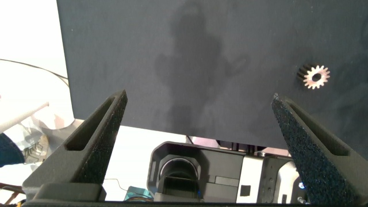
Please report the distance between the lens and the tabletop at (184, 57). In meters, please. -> about 0.338m
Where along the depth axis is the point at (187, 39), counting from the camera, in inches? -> about 12.8in
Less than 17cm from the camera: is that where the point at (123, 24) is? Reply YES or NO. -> NO
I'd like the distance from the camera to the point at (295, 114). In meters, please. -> about 0.100m
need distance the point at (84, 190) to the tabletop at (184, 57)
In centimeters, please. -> about 30.1cm
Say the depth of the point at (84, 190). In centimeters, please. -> about 6.1cm
